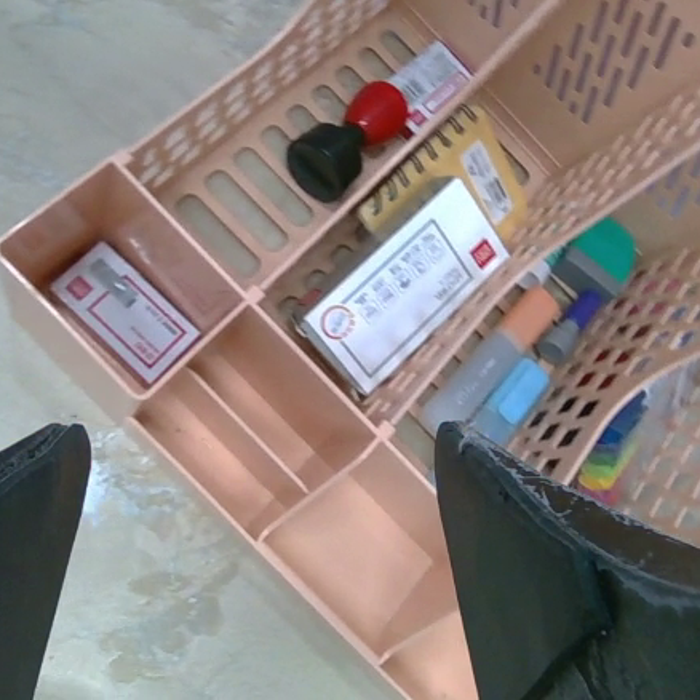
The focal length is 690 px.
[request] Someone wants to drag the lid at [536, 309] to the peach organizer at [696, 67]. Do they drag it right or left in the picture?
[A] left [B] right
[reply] B
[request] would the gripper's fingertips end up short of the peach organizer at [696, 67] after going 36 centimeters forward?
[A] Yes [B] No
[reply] B
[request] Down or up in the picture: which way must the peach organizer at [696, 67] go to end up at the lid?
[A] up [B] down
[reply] B
